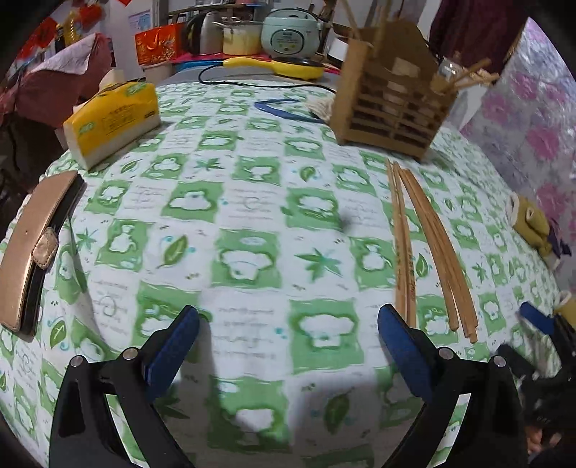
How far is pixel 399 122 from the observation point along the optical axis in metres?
0.227

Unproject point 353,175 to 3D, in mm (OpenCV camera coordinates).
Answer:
(66, -73, 214)

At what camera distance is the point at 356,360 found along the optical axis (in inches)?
4.46

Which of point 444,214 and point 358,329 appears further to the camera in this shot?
point 444,214

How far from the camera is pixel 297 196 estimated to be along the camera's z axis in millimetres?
180

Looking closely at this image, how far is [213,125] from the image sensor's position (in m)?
0.234

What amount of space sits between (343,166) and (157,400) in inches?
9.91

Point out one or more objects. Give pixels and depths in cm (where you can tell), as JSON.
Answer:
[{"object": "yellow tissue pack", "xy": [112, 121]}, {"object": "slatted wooden utensil holder", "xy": [392, 108], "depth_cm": 21.1}, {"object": "tan wallet-like case", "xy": [32, 248]}]

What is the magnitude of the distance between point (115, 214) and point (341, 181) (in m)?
0.208

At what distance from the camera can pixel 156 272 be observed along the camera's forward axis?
4.83 inches

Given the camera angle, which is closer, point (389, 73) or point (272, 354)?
point (272, 354)

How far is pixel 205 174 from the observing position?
0.591ft

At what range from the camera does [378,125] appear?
0.761 feet

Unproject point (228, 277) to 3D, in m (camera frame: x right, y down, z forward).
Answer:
(-0.037, 0.020, 0.131)

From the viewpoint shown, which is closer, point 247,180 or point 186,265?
point 186,265

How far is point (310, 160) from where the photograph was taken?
8.46 inches

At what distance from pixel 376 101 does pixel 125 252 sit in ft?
0.946
